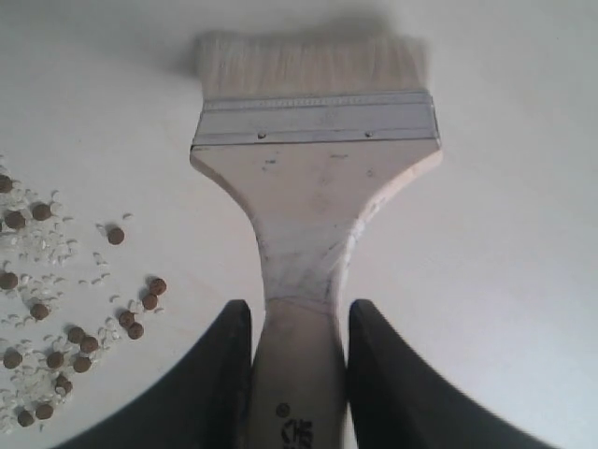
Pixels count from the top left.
Query: Can you tell how far the paint brush at pixel 313,179 is from the camera?
Result: Approximately 4.6 inches
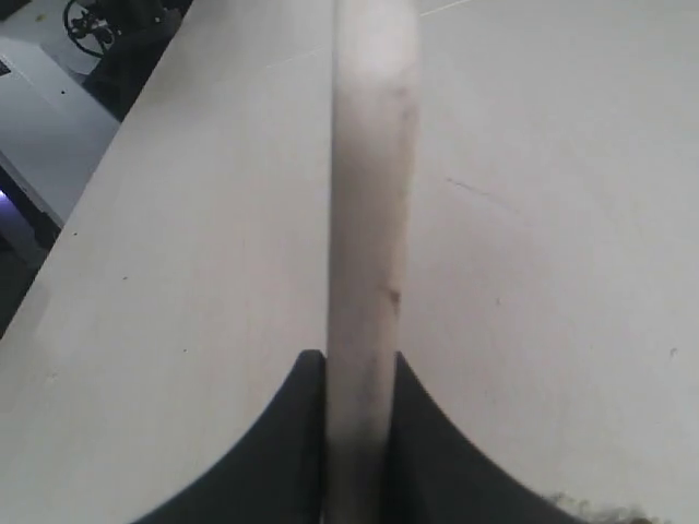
Query: Can you tell how far pixel 695,22 is from the camera?
Result: Approximately 17.6 inches
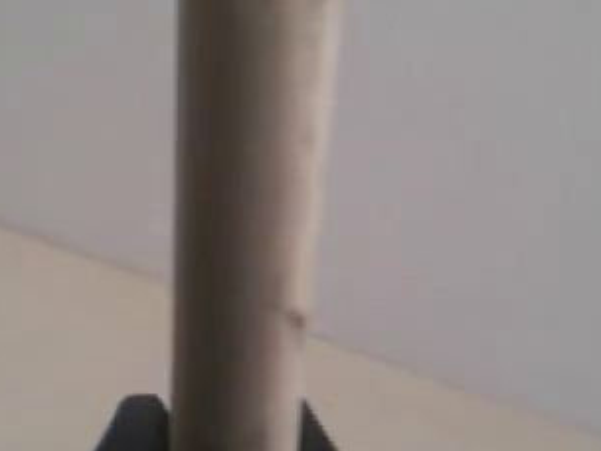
Query: Can you tell how far the paint brush at pixel 252,157 is from the camera?
Result: Approximately 2.9 inches
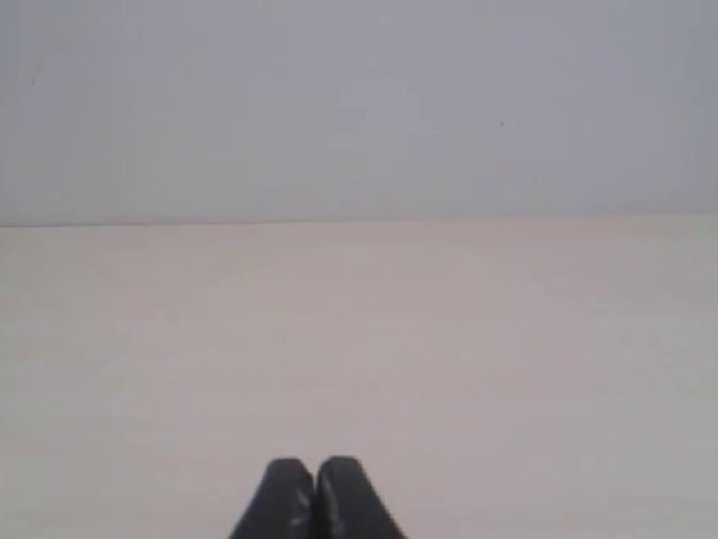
Query: Can you tell how far pixel 676,501 is from the camera?
Result: Approximately 15.8 inches
